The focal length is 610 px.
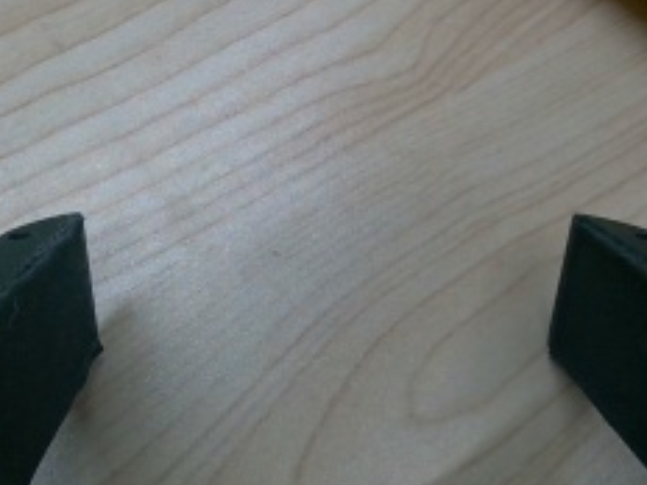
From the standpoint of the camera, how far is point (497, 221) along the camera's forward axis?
0.378ft

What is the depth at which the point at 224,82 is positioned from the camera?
4.96 inches

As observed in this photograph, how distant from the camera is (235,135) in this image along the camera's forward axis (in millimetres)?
120

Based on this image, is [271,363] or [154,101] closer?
[271,363]

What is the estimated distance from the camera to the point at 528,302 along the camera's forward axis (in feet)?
0.355

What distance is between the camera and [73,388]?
0.081 meters

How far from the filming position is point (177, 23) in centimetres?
13.2

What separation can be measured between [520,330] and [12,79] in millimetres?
111

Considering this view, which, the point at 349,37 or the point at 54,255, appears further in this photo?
the point at 349,37

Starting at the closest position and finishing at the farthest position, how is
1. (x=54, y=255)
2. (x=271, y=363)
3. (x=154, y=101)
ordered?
1. (x=54, y=255)
2. (x=271, y=363)
3. (x=154, y=101)

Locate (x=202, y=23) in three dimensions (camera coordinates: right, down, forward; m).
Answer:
(-0.027, -0.048, 0.133)

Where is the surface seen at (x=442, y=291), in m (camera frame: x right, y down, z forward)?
(0.021, 0.009, 0.108)

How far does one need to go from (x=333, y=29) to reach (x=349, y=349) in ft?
0.237

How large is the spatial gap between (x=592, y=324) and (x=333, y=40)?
8.0 centimetres

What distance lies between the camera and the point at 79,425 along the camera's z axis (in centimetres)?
9.3

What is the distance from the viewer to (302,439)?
0.310 feet

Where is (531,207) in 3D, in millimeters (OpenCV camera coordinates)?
(39, -6, 117)

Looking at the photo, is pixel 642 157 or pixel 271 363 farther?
pixel 642 157

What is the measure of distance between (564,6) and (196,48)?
3.27 inches

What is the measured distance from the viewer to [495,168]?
12.1cm

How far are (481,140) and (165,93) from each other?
64 mm

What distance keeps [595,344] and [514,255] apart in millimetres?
29

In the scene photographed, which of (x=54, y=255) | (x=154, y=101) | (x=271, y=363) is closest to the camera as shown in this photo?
(x=54, y=255)
